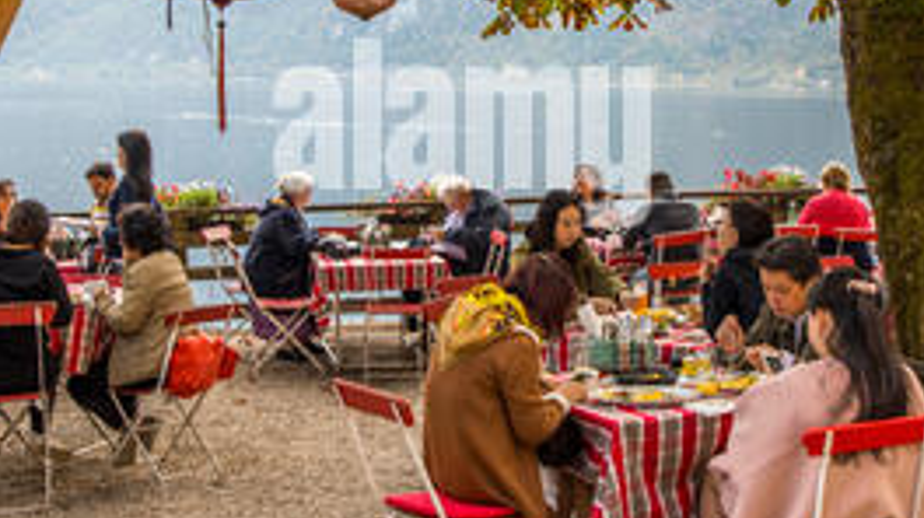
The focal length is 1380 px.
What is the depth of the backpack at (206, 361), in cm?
644.5
